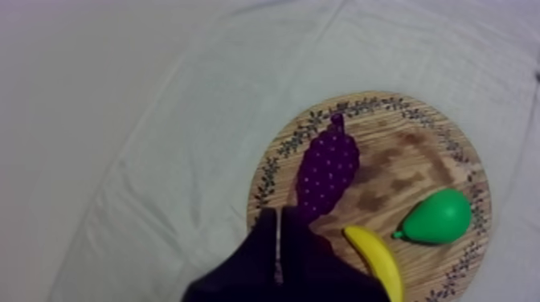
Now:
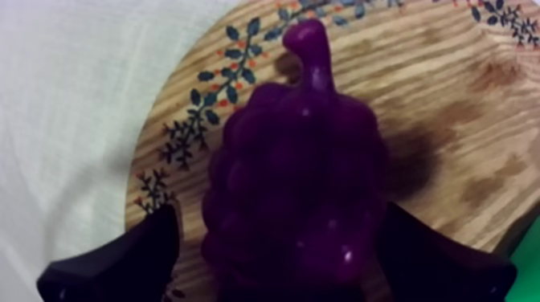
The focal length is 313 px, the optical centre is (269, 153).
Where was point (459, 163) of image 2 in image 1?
[390, 172]
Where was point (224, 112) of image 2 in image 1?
[304, 140]
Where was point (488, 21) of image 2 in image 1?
[409, 117]
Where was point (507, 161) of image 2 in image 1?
[414, 174]
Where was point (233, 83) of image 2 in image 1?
[309, 131]
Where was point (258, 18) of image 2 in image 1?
[321, 111]
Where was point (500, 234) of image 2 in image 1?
[411, 206]
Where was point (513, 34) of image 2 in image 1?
[420, 123]
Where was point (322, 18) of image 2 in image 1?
[343, 113]
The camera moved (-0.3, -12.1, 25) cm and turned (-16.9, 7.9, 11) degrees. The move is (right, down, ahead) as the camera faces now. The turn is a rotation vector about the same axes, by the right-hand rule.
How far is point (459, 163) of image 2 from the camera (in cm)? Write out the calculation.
Match in image 1: (390, 172)
Lens distortion: too large to triangulate
Estimated depth ≈ 13.9 cm
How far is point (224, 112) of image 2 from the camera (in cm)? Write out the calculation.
Match in image 1: (304, 140)
Lens distortion: small
With the camera's turn undone = (304, 140) rotated by (16.9, -7.9, -11) degrees = (249, 42)
Shift in y = 42 − 112 = -70 px
Pixels from centre = 42 − 153 = -111 px
Depth = (focal length × move down − pixels from centre × move ahead) / shift = (313 × (-12.1) − (-111) × 25) / (-70) = (-3787.3 − (-2775)) / (-70) = -1012.3 / (-70) = 14.5 cm
